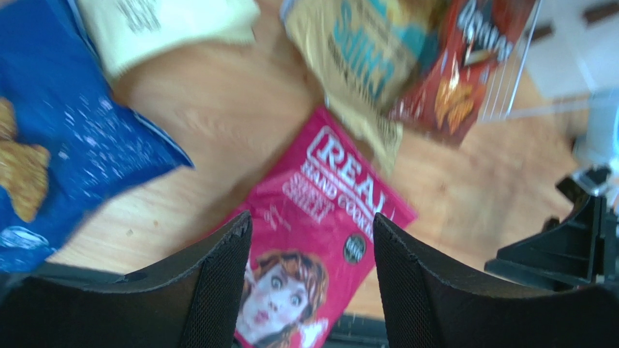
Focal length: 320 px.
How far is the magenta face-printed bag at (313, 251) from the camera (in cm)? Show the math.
Real size ≈ 16.1 cm
Opposite edges: (247, 198), (358, 287)
Apparent size = √((358 − 247)² + (287 − 198)²) = 142 px
Distance from the camera = focal length × real size ÷ apparent size = 320 × 16.1 ÷ 142 = 36.3 cm
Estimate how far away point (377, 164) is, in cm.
39.6
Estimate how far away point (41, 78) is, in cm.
20.9
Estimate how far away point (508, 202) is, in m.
0.529
